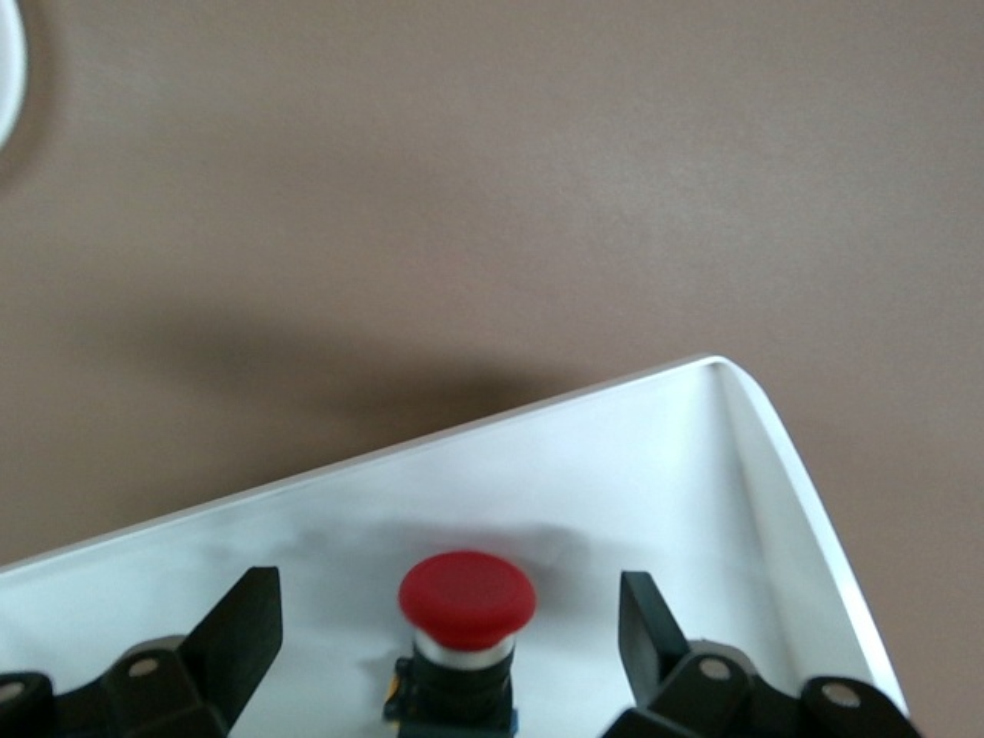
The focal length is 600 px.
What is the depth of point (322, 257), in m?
0.328
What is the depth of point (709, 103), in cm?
30.7
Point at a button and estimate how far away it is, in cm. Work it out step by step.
Pixel: (465, 605)
Endpoints: (398, 601), (535, 601)
Size in the image = 535 - 398 = 137 px
Real size ≈ 4.0 cm
Distance from the camera = focal length · real size / size in the image = 600 · 4.0 / 137 = 17.5 cm
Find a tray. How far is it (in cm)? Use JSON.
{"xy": [738, 492], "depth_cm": 18.6}
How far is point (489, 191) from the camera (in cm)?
31.9
